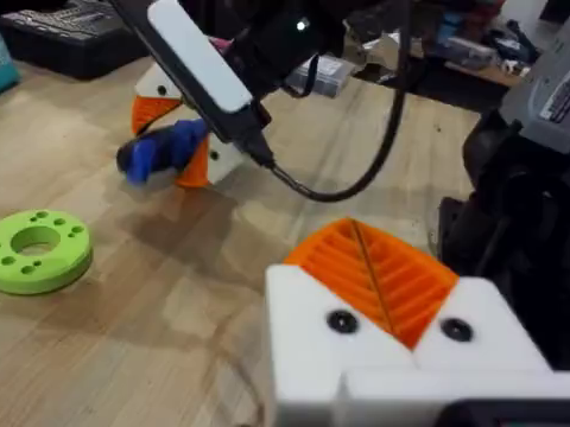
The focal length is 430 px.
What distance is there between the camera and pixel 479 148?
0.418m

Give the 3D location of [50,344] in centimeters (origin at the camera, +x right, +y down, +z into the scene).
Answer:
(-16.8, 9.4, 29.6)

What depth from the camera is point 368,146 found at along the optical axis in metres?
0.667

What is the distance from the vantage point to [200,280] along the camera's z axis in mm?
377

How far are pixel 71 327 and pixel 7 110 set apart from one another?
1.234 feet

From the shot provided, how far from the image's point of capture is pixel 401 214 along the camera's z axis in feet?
1.748

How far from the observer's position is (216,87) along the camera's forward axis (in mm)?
285

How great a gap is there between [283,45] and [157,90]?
0.436ft

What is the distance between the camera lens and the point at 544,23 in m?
1.968

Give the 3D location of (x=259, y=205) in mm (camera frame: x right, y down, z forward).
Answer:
(-29, -9, 485)

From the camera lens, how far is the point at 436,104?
2.885 feet

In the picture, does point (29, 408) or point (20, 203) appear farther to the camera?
point (20, 203)

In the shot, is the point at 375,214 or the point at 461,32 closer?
the point at 375,214

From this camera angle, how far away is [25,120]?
0.528m

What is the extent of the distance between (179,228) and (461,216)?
287 millimetres

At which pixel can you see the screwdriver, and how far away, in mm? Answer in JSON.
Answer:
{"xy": [156, 151], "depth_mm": 429}

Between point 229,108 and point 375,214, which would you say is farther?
point 375,214

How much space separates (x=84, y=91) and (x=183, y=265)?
1.280 feet
